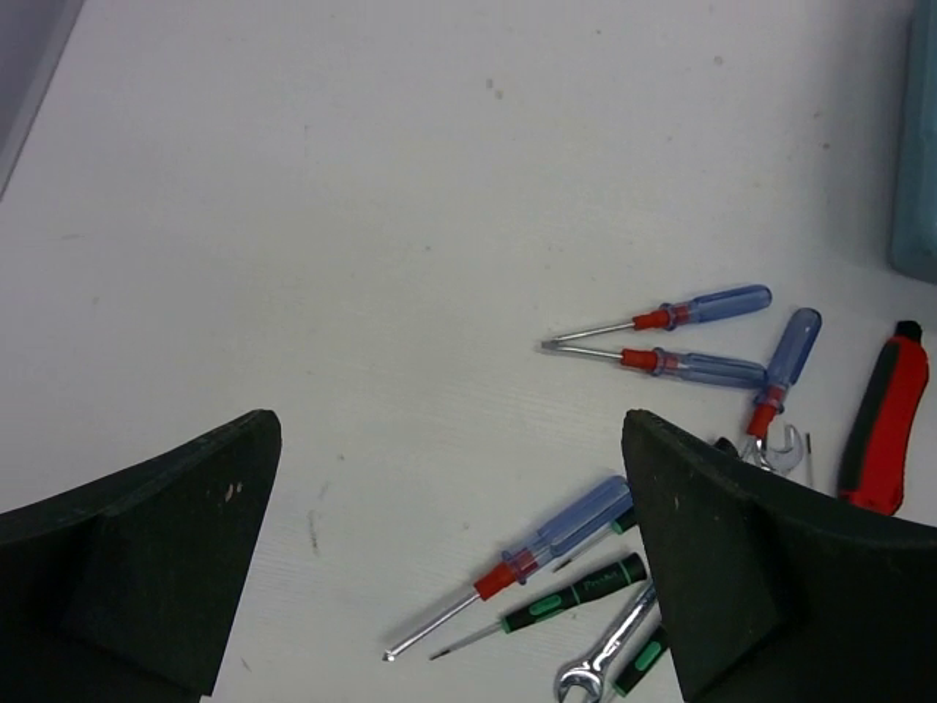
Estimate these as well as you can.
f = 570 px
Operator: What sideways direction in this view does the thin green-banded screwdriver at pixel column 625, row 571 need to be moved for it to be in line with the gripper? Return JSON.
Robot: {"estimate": "left"}
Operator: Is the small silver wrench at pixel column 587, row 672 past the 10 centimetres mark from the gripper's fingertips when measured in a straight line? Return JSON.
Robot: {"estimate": true}
